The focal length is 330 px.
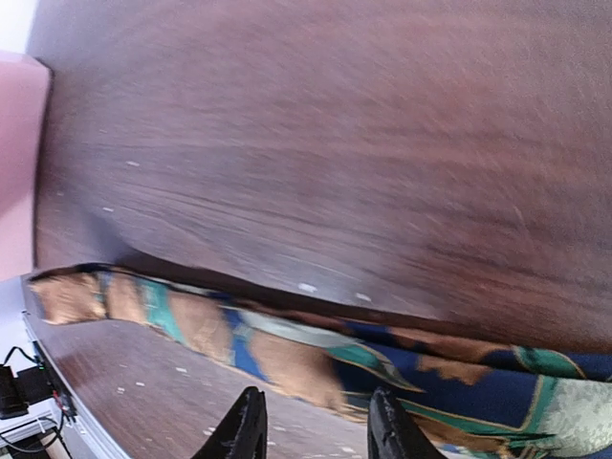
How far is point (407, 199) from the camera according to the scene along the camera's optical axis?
96 mm

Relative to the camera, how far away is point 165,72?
0.486 ft

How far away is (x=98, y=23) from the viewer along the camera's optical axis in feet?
0.65

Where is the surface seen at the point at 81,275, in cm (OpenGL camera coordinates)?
(-14.1, -3.0, -16.4)

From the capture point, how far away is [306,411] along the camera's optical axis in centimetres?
12.5

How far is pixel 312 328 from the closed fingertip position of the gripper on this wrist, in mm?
25

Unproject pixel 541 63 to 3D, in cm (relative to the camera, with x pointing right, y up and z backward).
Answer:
(6.7, 4.8, -6.9)

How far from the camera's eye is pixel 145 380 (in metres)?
0.20

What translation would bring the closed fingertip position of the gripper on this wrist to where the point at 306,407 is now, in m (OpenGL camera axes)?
(-0.003, -0.023, -0.033)

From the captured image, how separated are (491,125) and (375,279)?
0.06m

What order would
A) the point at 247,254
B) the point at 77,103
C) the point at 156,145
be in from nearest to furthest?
the point at 247,254, the point at 156,145, the point at 77,103

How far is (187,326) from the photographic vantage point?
13.6cm

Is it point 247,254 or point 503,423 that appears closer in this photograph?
point 503,423

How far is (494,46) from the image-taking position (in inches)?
2.97

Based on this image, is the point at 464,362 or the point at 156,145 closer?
the point at 464,362

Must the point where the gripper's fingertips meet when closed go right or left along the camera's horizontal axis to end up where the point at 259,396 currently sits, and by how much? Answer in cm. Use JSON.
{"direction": "left", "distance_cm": 1.7}

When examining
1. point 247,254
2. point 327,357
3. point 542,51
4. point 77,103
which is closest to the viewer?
point 542,51

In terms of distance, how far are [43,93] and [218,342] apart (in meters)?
0.36

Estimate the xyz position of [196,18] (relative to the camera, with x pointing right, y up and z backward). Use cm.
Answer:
(-5.8, 10.6, -13.4)

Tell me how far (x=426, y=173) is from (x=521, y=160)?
2.9 cm

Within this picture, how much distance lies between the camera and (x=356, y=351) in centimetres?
9.9

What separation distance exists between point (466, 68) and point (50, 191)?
0.38 metres

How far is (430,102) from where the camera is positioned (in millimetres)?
88

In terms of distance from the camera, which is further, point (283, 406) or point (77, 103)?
point (77, 103)

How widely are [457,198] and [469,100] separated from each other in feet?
0.10

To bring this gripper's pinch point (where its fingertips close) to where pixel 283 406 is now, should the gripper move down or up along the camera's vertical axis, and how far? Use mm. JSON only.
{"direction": "down", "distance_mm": 27}

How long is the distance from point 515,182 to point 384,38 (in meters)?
0.06
